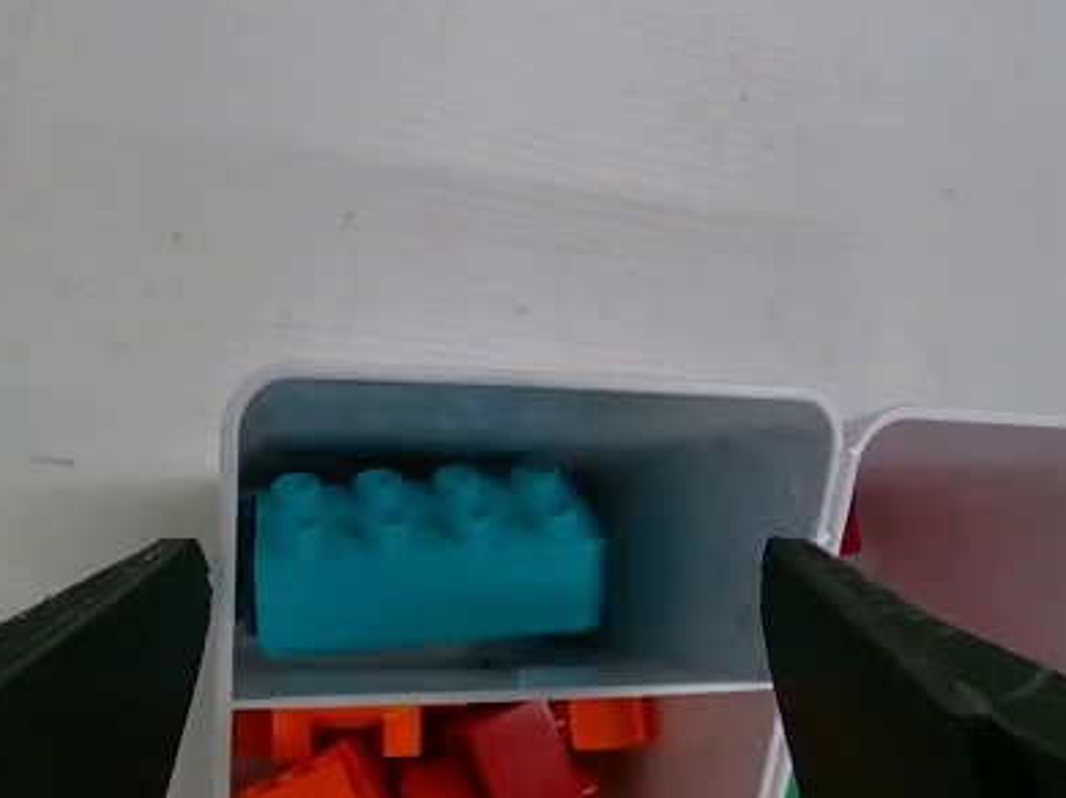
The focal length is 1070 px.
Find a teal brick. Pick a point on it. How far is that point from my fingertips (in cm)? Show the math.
Where the fingertips would meet: pixel (477, 561), depth ≈ 14.9 cm
Teal brick: pixel (430, 558), depth ≈ 20.3 cm
Forward = object depth − fingertip depth = 20.3 − 14.9 = 5.4 cm
Right of the fingertips ≈ -1.1 cm
Down from the fingertips ≈ 0.5 cm
Straight-line distance = √(forward² + right² + down²) = √(5.4² + (-1.1)² + 0.5²) = 5.5 cm
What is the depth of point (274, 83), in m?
0.285
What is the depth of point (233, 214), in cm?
27.9
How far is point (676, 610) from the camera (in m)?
0.217
